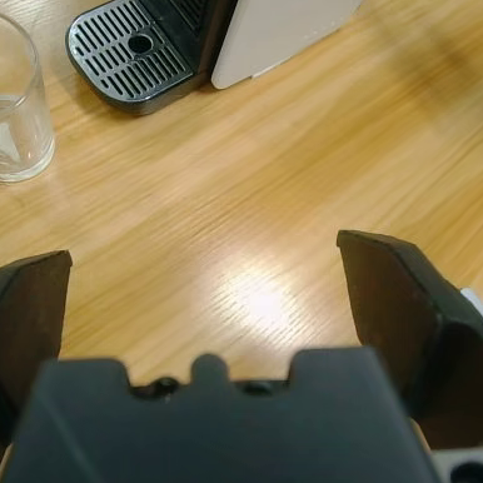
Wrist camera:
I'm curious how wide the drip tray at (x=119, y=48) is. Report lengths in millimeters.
I'd say 87 mm.
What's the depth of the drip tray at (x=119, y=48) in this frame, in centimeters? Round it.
28 cm or so.
